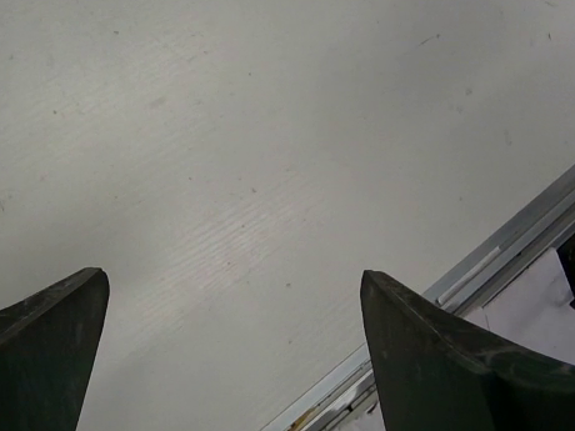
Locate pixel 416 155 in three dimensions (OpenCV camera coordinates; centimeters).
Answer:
(9.3, -4.3, 36.3)

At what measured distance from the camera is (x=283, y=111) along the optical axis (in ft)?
1.037

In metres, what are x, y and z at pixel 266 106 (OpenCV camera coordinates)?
(-0.013, -0.069, 0.311)

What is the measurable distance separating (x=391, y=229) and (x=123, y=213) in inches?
7.32

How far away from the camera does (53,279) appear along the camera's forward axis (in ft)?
0.847

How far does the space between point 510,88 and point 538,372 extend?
0.375m

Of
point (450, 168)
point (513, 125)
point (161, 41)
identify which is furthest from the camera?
point (513, 125)

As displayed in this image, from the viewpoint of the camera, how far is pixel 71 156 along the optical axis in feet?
0.858

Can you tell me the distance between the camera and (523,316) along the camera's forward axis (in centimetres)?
40.7

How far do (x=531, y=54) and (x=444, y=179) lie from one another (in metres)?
0.135

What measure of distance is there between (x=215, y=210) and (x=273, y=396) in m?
0.127

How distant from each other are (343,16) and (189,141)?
0.452 ft

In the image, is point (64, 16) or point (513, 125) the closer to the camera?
point (64, 16)

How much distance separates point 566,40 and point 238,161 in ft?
1.021

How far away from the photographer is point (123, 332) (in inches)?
10.82

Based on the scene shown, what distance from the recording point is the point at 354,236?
0.341m

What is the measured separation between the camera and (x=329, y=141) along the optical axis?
331mm

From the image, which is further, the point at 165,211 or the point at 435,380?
the point at 165,211

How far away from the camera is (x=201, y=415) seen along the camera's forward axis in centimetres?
29.6

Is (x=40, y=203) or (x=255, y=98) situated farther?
(x=255, y=98)

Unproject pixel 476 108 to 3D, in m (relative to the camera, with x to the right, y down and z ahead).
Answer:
(0.144, -0.082, 0.387)

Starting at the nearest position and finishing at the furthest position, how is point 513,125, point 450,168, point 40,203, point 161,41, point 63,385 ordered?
point 63,385 < point 40,203 < point 161,41 < point 450,168 < point 513,125

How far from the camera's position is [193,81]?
0.953 ft
